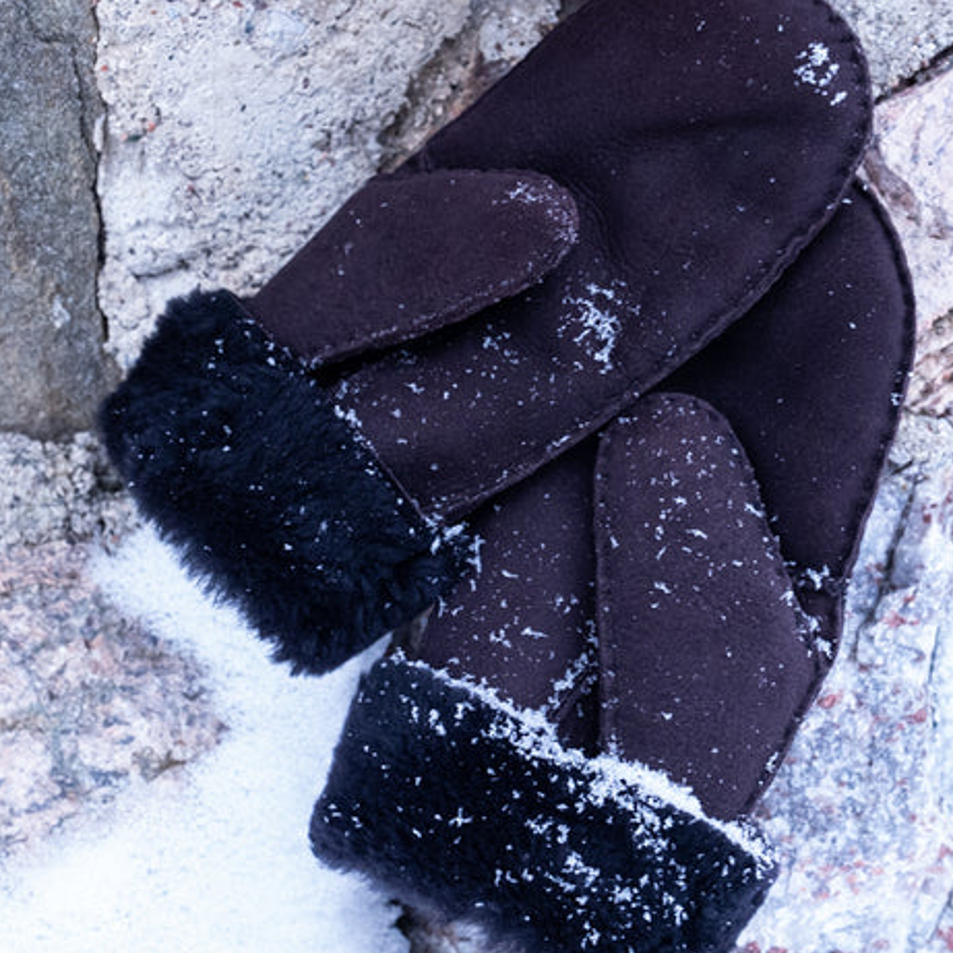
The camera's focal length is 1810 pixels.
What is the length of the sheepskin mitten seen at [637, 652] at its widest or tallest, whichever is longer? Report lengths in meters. It measures roughly 0.260m.
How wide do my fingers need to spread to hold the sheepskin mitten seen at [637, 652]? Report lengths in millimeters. That'd be about 117mm.
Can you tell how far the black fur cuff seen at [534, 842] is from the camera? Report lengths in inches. Approximately 21.9in.
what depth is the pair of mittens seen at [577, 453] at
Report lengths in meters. I'd say 0.596m.
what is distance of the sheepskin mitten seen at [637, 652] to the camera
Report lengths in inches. Close to 22.7in.
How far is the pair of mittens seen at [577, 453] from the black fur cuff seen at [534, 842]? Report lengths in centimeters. That's roughly 12.6cm.
